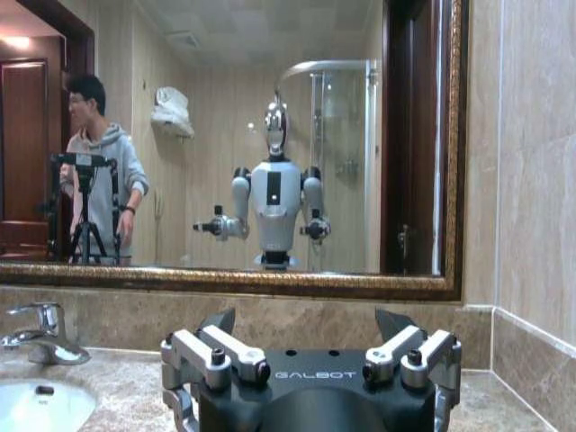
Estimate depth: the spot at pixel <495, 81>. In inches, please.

29.6 in or so.

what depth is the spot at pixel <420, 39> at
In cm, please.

149.1 cm from the camera.

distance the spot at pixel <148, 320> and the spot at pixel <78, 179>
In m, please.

About 1.079 m.

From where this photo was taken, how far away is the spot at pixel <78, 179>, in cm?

151.4 cm from the camera.

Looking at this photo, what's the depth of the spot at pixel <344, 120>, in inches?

I'd say 96.4 in.

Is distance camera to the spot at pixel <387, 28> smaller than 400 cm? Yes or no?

Yes

